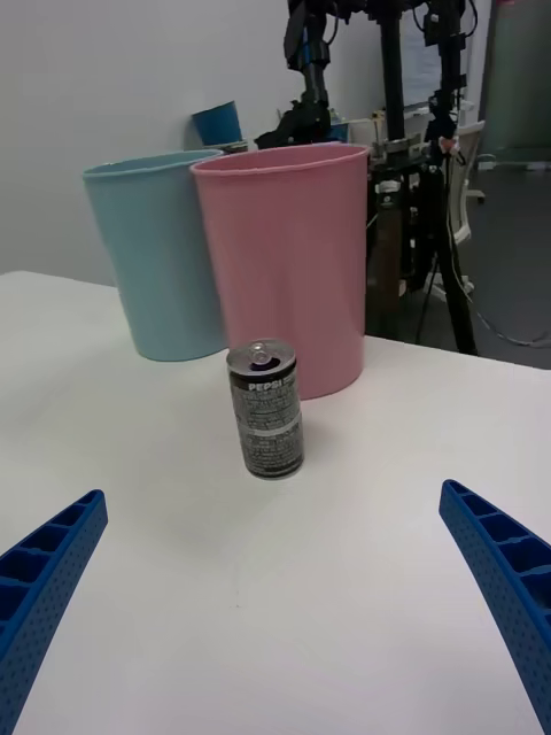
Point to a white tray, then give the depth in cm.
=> I don't see the white tray anywhere in the frame.
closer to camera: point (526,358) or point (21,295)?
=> In this photo, of point (526,358) and point (21,295), the one closer to the camera is point (21,295).
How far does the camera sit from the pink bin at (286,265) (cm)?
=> The camera is separated from the pink bin at (286,265) by 38.6 centimetres.
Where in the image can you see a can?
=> (264,410)
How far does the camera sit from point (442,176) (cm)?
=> The distance from the camera to point (442,176) is 82.4 centimetres.
